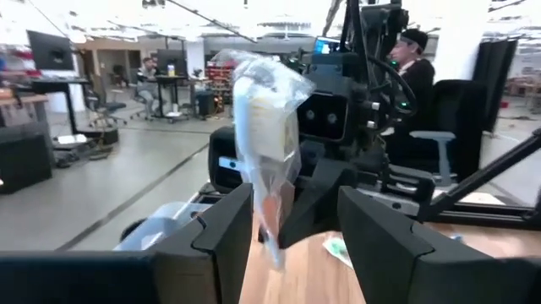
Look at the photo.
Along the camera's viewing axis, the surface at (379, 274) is 0.074 m out.
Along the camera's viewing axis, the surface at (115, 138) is 4.489 m out.
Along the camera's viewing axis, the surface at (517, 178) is 2.861 m out.
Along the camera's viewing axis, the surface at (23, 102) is 2.928 m out.
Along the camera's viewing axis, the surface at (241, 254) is 0.083 m out.
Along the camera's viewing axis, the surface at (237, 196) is 0.093 m out.
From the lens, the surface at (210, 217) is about 0.076 m away.
